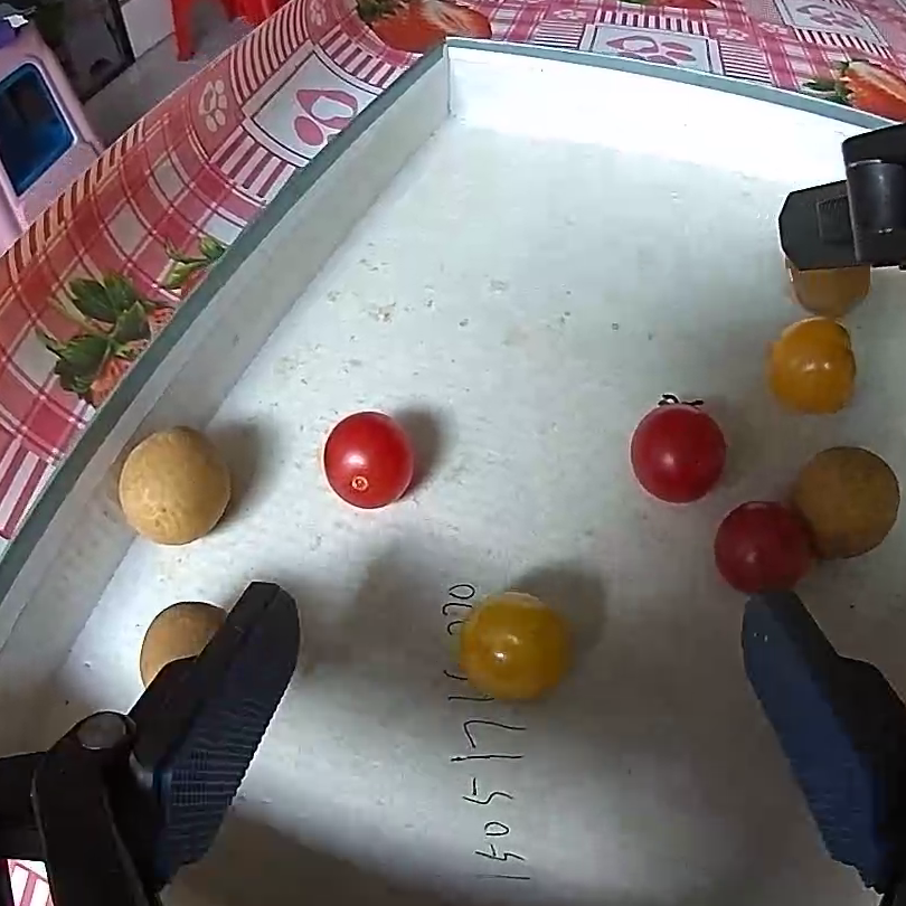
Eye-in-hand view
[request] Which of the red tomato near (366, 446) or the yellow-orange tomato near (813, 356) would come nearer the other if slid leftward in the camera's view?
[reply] the yellow-orange tomato
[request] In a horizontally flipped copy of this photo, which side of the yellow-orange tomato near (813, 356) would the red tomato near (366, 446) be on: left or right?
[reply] right
